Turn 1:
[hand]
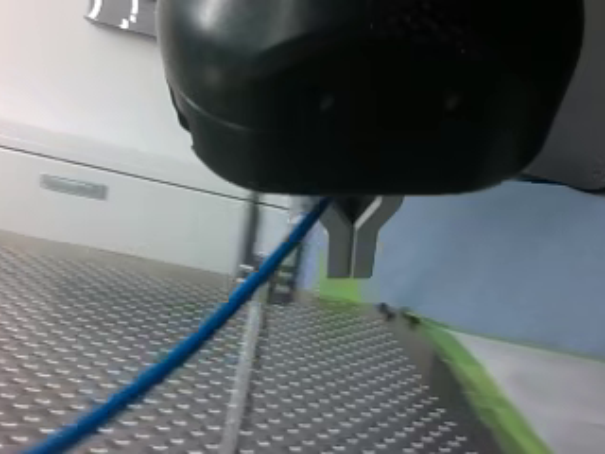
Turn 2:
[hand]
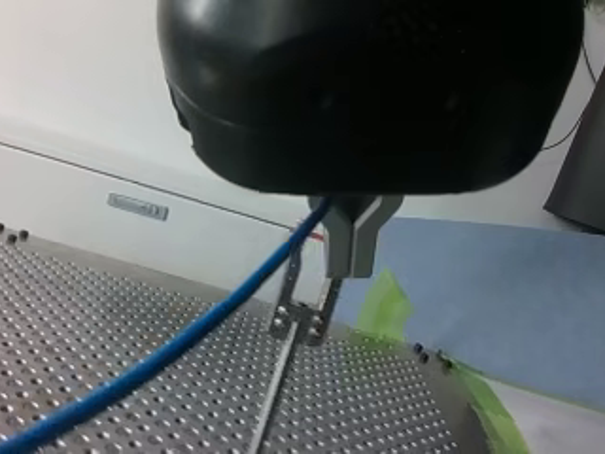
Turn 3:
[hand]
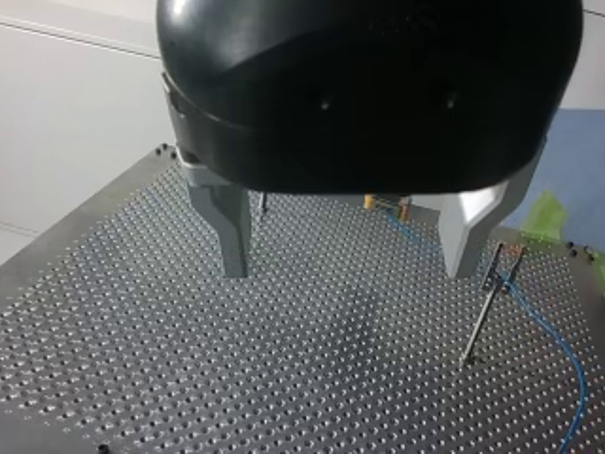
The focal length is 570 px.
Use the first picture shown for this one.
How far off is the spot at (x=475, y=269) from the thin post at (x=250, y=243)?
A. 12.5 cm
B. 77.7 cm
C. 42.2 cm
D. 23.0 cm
B.
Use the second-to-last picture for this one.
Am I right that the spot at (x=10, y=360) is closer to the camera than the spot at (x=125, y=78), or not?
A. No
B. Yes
B.
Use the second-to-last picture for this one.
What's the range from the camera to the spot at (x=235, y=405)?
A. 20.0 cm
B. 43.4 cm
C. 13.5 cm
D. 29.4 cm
B.
